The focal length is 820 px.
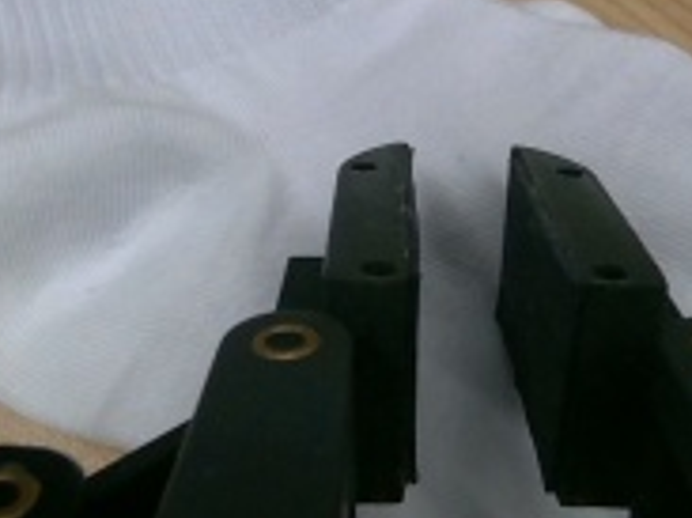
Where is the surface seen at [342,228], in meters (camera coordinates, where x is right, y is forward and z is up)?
(0.000, 0.081, 0.003)

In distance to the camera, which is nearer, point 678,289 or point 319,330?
point 319,330

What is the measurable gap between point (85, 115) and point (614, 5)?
8.7cm

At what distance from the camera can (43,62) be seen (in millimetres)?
125

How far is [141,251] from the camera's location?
10.5cm

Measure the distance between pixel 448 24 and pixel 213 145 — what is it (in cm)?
4.0

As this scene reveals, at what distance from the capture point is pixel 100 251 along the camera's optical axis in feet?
0.345

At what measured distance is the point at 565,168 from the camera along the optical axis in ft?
0.295

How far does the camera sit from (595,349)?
71 mm

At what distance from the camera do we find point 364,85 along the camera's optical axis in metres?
0.116

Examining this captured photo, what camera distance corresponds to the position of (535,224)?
0.271 feet

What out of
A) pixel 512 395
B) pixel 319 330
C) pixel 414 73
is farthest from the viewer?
pixel 414 73

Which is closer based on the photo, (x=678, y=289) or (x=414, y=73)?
(x=678, y=289)

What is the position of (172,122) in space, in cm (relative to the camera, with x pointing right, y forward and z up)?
(-2.3, 11.1, 1.9)

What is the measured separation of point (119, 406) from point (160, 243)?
0.80 inches

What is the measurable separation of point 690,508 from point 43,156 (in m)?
0.088

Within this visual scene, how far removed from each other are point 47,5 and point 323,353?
0.093 m

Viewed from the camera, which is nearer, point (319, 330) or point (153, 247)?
point (319, 330)

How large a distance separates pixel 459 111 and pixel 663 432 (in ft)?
0.191

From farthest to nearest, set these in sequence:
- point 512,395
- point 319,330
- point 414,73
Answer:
point 414,73
point 512,395
point 319,330

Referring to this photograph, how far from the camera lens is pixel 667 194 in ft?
0.327

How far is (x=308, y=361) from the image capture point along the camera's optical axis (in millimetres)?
68

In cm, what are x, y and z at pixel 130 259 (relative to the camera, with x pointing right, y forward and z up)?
(-2.7, 10.4, 0.0)
